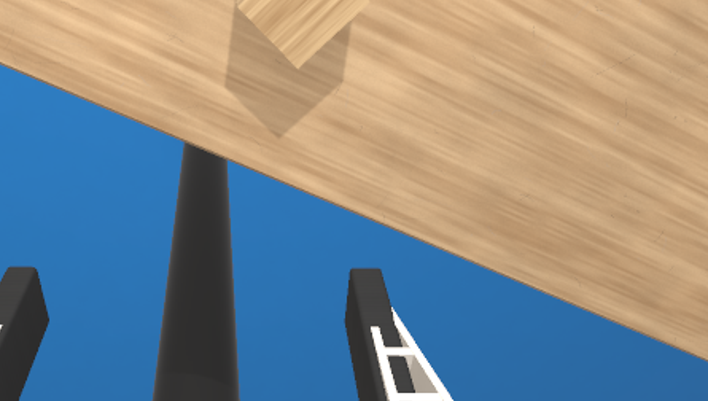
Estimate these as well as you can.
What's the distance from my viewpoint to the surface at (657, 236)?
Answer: The surface at (657, 236) is at a depth of 349 millimeters.
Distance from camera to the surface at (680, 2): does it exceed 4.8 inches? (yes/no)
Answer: Yes
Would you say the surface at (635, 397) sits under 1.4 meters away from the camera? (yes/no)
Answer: No
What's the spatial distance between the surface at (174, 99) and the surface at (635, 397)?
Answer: The direct distance between the surface at (174, 99) and the surface at (635, 397) works out to 1876 millimeters.
